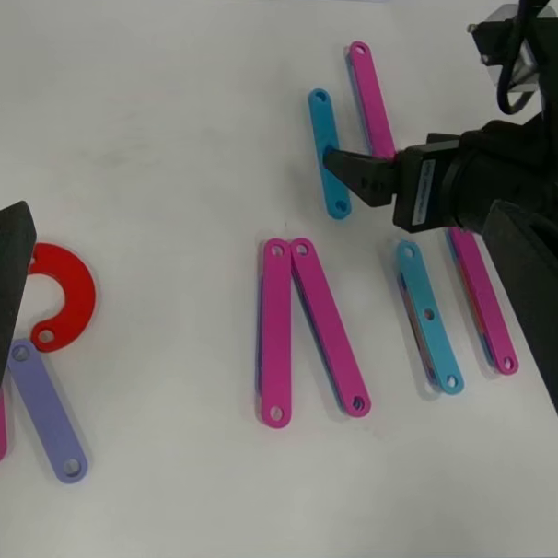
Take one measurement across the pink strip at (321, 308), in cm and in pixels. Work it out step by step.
Actual size ≈ 12.8 cm
Edges: (297, 240), (360, 416)
Size in the image = √((360 - 297)² + (416 - 240)²) = 187 px
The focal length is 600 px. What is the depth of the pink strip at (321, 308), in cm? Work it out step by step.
Distance = focal length × actual size / size in the image = 600 × 12.8 / 187 = 41.1 cm
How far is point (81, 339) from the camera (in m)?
0.363
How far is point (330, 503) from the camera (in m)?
0.373
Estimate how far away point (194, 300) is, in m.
0.396
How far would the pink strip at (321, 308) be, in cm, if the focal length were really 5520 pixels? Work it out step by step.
Distance = focal length × actual size / size in the image = 5520 × 12.8 / 187 = 377.8 cm
